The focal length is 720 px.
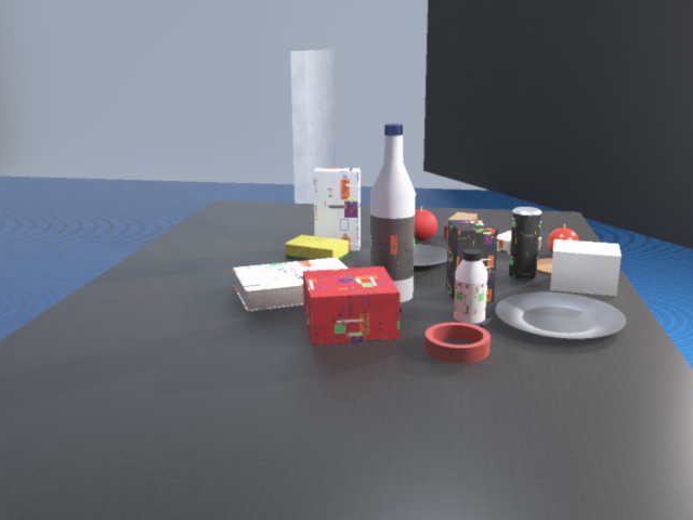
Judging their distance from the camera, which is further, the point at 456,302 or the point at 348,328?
the point at 456,302

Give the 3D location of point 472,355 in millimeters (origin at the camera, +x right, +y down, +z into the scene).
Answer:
(178, 135, 1009)

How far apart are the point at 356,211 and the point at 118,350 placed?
2.046ft

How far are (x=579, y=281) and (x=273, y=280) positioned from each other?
1.794ft

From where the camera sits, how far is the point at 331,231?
5.061 feet

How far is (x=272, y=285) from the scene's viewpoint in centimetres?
122.9

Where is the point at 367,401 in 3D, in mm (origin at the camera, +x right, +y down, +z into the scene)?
(27, 178, 907)

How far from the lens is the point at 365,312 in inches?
42.15

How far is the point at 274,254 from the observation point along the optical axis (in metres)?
1.534

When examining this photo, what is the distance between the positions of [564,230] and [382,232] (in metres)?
0.479

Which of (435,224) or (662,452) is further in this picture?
(435,224)

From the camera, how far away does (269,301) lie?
1.222 meters

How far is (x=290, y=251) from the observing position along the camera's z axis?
4.901 ft

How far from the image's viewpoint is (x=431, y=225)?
160.1 centimetres

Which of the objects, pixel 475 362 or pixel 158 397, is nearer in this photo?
pixel 158 397

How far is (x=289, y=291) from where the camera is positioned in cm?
122.8

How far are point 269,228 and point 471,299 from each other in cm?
73.0
